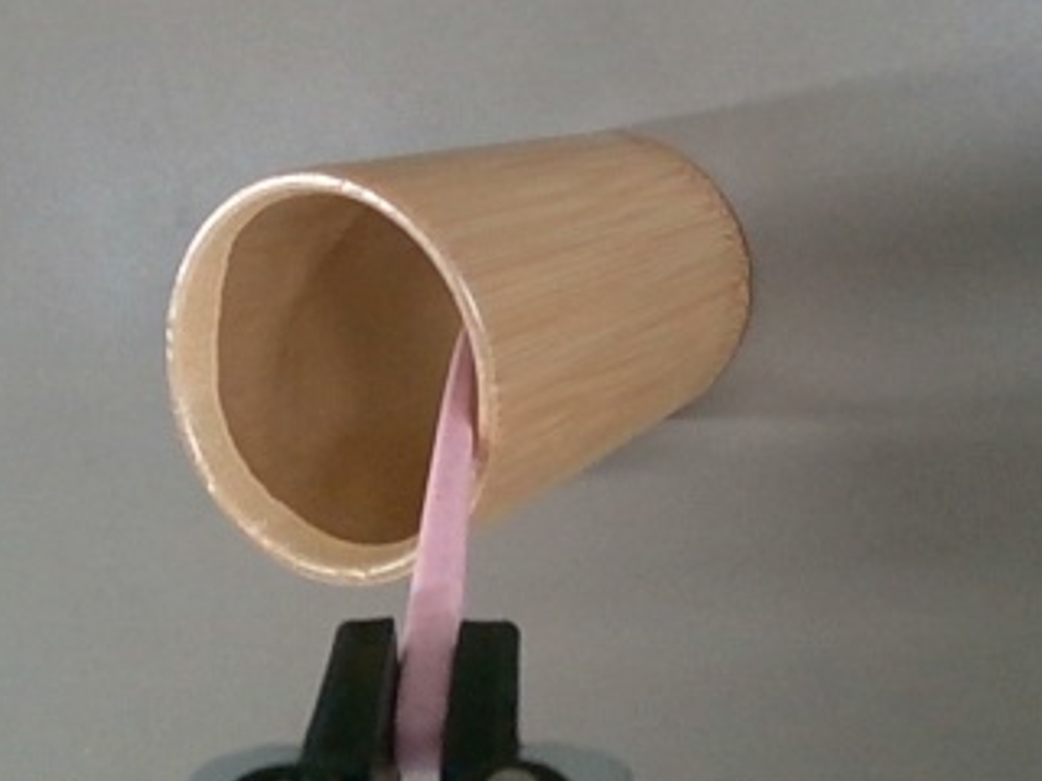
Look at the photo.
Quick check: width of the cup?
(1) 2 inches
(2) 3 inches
2
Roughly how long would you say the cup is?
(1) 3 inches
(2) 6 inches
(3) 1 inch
2
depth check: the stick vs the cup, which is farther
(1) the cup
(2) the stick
1
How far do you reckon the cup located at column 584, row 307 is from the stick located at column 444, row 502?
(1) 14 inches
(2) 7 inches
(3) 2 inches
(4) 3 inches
4
